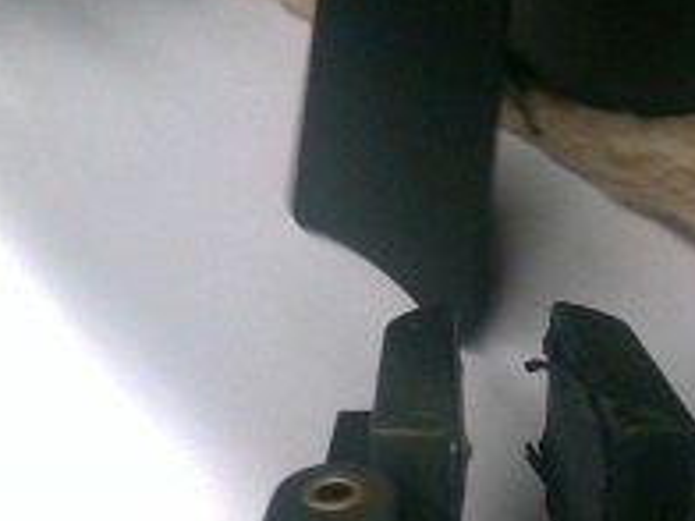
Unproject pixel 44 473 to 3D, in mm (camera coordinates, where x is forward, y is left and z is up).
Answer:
(139, 53, -38)

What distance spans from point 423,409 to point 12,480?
96 mm

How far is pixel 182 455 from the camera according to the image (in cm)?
13.6

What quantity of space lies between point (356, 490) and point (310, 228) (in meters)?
0.096

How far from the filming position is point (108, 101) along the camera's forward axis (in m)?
0.198

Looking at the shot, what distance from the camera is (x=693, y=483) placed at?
67mm

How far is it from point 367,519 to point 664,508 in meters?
0.029

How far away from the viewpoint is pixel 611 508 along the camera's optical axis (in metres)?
0.070

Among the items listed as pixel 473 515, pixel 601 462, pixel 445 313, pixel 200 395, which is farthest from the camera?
pixel 200 395

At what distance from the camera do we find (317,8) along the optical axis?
145mm

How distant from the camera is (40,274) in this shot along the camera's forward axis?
6.63 inches

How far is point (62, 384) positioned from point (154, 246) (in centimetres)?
3.4

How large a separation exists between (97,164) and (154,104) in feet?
0.068

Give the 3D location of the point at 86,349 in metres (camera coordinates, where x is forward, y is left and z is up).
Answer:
(0.154, 0.050, -0.017)

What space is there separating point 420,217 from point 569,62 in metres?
0.045

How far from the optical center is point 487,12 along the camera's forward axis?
0.118 m

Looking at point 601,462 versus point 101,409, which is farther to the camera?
point 101,409

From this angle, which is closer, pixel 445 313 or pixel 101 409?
pixel 445 313

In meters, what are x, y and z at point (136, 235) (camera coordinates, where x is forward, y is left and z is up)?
(0.169, 0.044, 0.005)

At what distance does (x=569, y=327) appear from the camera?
9.1cm

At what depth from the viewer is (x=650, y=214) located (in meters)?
0.145

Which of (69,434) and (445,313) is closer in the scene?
(445,313)

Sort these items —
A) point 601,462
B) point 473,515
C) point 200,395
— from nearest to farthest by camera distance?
point 601,462 < point 473,515 < point 200,395
